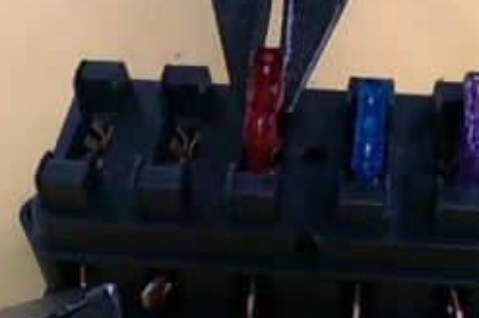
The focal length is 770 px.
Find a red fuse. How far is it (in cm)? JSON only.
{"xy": [262, 101], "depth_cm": 12.4}
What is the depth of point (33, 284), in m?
0.150
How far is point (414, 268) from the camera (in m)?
0.128
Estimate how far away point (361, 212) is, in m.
0.122
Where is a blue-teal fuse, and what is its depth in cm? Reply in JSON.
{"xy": [375, 92], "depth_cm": 13.1}
